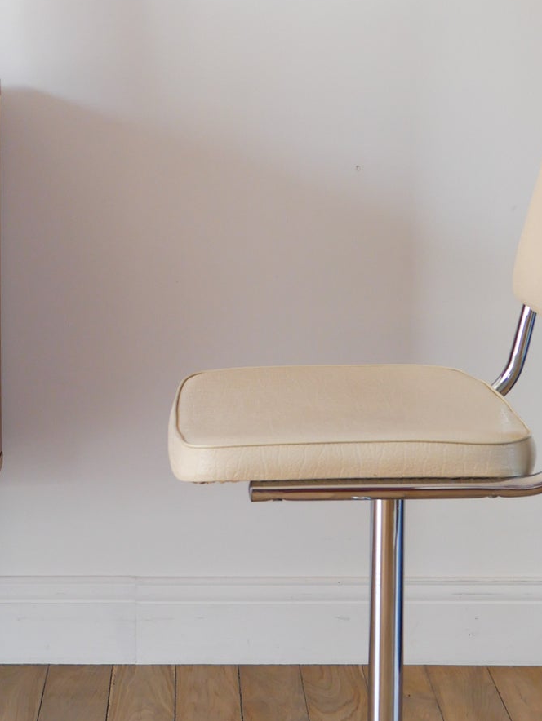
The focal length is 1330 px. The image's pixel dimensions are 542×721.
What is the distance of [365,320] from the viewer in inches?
86.1

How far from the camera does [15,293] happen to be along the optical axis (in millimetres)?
2157

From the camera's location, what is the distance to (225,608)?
7.38ft

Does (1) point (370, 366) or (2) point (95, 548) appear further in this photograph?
(2) point (95, 548)

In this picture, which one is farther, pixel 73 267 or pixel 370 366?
pixel 73 267

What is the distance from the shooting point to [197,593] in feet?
7.38

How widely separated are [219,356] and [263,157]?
1.10 ft

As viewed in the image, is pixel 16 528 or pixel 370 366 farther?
pixel 16 528

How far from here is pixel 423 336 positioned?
220 cm

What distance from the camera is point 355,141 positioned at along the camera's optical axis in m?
2.13

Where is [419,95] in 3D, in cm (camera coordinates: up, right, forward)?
(43, 24, 212)

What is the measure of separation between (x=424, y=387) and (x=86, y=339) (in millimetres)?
691

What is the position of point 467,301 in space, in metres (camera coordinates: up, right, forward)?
(0.10, 0.32, 2.19)

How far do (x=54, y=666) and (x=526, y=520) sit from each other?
819 millimetres

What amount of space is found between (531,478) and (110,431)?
881 millimetres

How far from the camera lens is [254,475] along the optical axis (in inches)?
56.6

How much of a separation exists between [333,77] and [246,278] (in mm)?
357

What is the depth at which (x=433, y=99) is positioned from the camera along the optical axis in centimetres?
212

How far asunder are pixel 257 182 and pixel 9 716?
2.98 feet

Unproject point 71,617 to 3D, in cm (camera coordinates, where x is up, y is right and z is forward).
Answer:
(-42, -33, 224)

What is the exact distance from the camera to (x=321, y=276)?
217 cm
